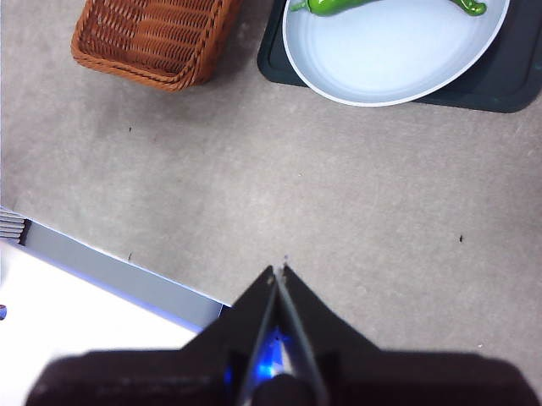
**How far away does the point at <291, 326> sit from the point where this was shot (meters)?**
0.097

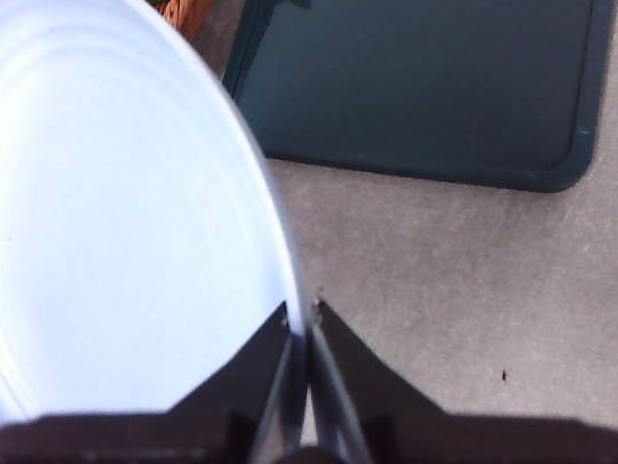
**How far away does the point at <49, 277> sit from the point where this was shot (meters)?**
0.193

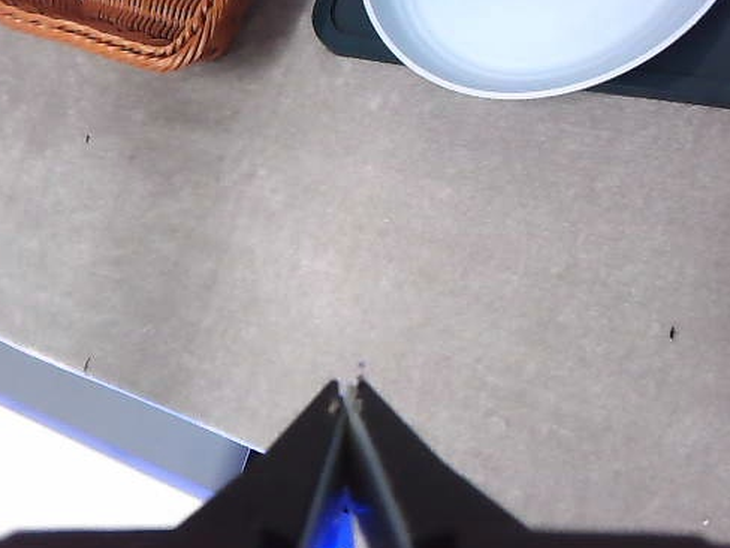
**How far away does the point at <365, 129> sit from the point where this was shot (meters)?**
0.401

